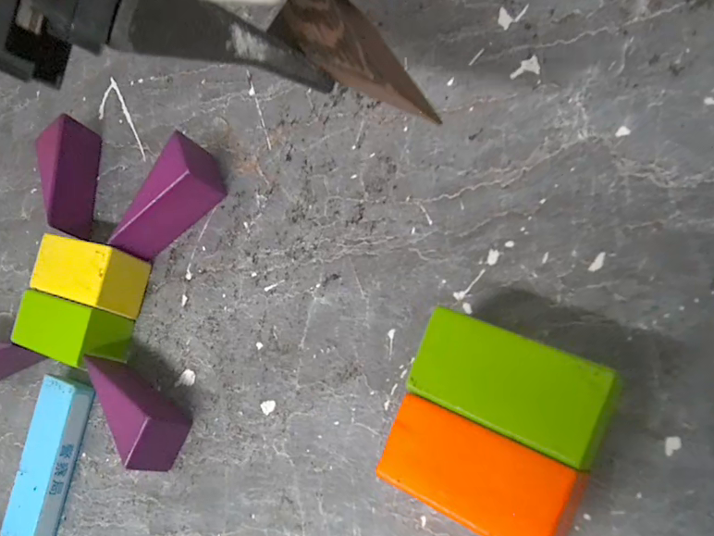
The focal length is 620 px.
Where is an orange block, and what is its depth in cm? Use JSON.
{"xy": [483, 491], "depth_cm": 20.1}
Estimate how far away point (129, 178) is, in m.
0.369
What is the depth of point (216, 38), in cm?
18.2
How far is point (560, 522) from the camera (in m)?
0.189
